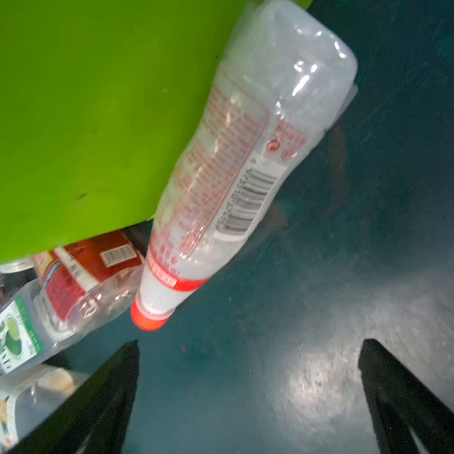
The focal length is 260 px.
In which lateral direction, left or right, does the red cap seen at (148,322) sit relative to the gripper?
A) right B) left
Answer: B
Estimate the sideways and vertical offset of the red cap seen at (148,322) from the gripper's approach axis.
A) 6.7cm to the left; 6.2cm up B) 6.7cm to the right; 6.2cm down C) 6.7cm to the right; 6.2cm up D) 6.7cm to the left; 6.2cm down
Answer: D
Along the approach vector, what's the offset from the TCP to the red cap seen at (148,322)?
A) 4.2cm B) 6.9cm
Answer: B
